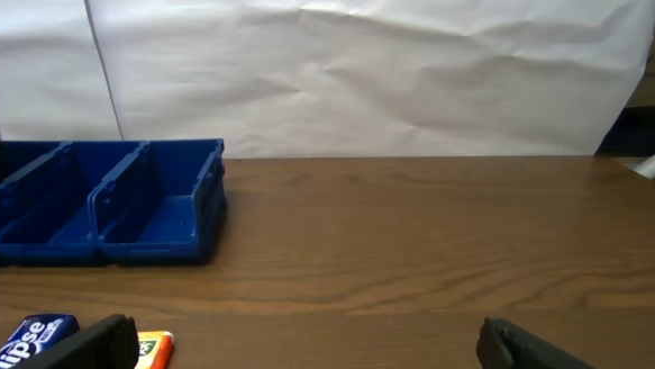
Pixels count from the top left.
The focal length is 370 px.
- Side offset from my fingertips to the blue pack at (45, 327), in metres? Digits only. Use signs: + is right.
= -0.205
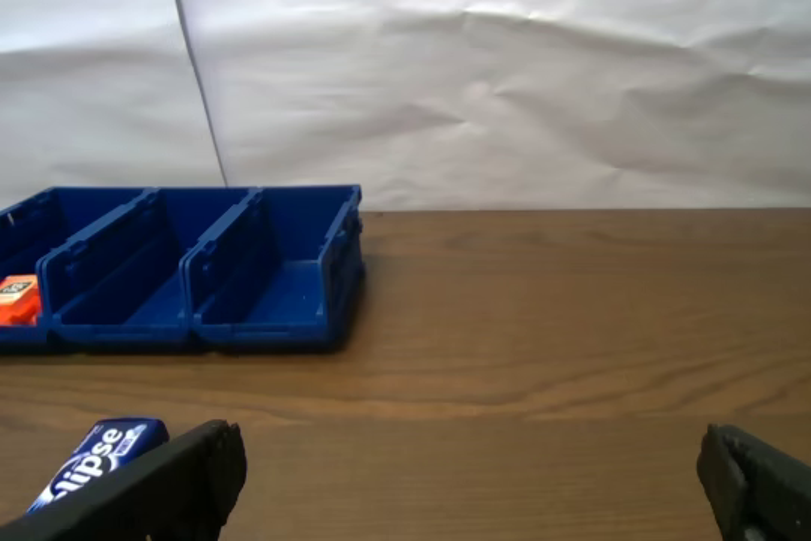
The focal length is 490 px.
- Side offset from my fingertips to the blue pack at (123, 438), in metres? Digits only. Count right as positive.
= -0.203
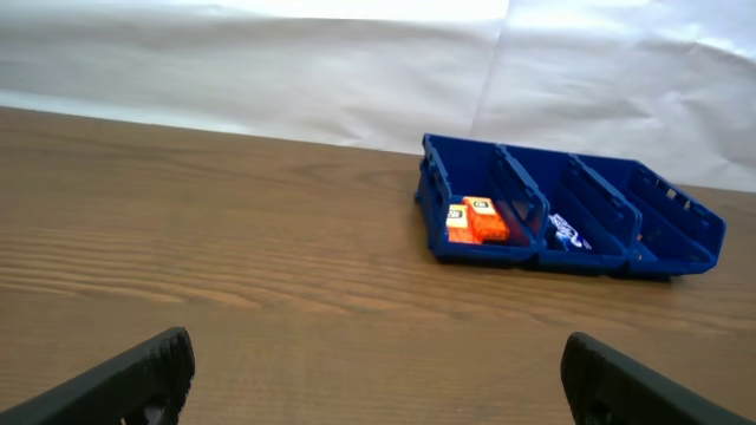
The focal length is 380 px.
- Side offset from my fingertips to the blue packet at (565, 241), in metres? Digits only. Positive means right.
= 0.191
